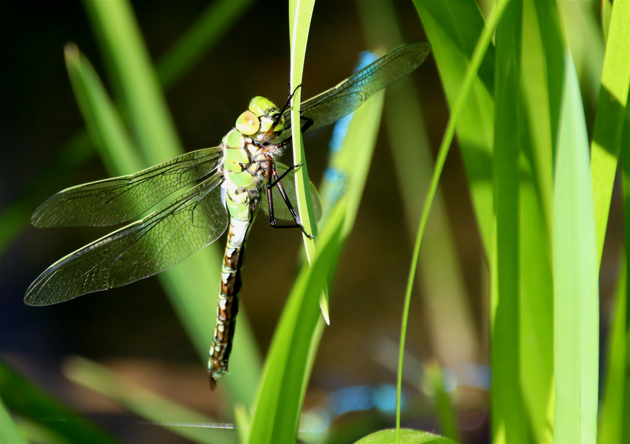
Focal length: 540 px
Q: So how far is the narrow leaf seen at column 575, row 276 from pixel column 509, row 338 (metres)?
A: Approximately 0.032 m.
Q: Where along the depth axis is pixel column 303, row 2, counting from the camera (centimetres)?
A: I'd say 11.9 cm.
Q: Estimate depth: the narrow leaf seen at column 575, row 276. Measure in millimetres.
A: Maybe 118 mm.
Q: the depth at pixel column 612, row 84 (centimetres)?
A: Approximately 12.7 cm.
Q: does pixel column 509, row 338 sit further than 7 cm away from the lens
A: Yes
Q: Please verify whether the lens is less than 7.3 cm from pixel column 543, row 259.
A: No
